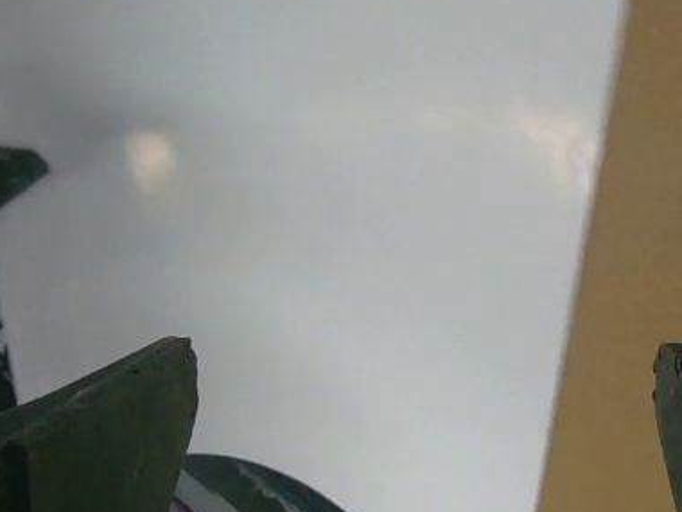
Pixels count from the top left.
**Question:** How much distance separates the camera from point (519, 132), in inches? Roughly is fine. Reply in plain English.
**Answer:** The z-distance from the camera to point (519, 132) is 10 in.

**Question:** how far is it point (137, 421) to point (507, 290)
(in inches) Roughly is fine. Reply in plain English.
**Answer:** Going straight from point (137, 421) to point (507, 290) covers 7 in.

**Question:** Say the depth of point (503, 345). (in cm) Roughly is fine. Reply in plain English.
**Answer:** The estimated depth of point (503, 345) from the camera is 30 cm.

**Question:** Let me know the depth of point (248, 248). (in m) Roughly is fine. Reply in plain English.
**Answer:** The z-distance from the camera to point (248, 248) is 0.40 m.

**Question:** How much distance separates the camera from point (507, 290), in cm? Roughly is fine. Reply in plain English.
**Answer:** Point (507, 290) appears at a camera distance of 28 cm.

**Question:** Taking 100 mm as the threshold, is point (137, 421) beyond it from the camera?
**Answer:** Yep

